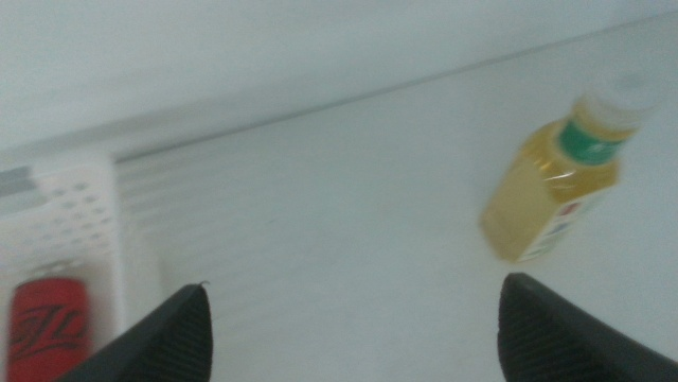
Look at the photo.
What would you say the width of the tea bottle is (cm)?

6.3 centimetres.

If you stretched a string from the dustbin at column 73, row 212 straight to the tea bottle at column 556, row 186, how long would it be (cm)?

34.8 centimetres.

